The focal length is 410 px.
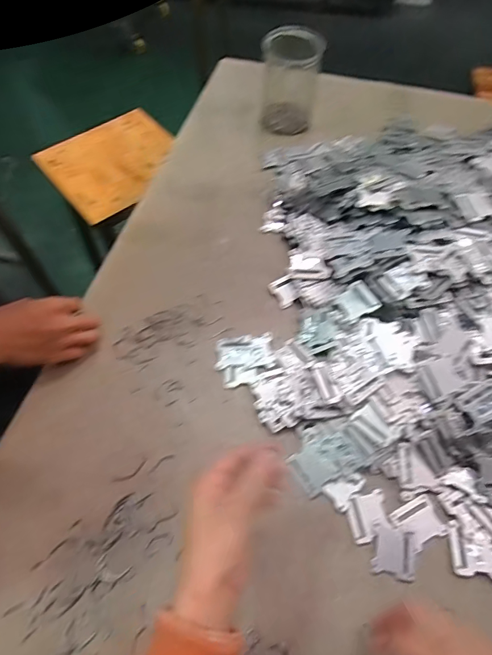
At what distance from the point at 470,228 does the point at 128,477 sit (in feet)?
1.775

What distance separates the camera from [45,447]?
473 mm

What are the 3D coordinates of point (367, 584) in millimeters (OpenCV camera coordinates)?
(124, 263, 416)

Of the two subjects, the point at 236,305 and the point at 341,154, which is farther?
the point at 341,154

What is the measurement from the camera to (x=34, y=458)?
466mm

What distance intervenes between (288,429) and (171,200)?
0.425 m

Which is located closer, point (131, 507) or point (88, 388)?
point (131, 507)

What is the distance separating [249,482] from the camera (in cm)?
33.2

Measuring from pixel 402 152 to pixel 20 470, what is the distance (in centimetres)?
75.0

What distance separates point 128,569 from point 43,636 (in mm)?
91

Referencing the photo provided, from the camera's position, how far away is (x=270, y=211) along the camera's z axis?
67.0 cm

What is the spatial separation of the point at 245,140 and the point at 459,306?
491 millimetres

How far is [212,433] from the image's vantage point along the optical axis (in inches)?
19.27

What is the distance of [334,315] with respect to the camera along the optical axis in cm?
54.3

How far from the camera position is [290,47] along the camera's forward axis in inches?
29.21

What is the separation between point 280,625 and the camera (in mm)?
393

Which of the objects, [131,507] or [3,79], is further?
[3,79]

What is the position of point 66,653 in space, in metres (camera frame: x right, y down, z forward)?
(-0.168, 0.305, 0.381)

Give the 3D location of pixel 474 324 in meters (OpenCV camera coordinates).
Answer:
(0.289, -0.003, 0.515)

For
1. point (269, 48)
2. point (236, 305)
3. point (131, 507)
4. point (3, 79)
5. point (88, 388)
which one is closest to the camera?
point (131, 507)

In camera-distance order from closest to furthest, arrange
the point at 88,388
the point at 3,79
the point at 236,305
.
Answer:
the point at 88,388, the point at 236,305, the point at 3,79

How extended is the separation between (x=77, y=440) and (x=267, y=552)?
0.821 ft

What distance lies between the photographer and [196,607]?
0.904 ft
